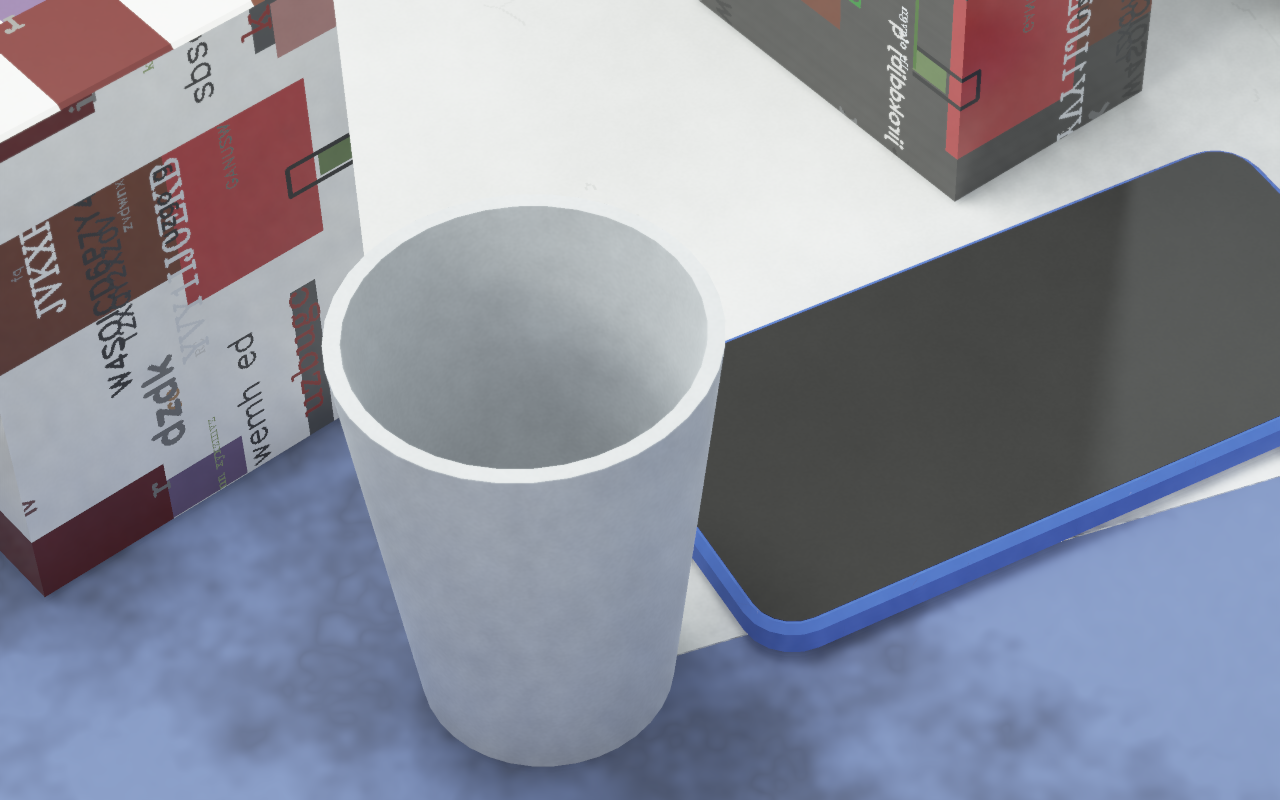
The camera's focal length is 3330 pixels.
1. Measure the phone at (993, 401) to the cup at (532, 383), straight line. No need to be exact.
That's roughly 4 inches.
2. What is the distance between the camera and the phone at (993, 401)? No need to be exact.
I'd say 26 inches.
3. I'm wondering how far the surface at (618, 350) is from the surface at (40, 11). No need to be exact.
I get 5 inches.
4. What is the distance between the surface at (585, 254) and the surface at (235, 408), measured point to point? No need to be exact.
Just about 4 inches.
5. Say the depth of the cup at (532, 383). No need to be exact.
About 24 inches.
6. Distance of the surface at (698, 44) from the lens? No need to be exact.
Approximately 29 inches.
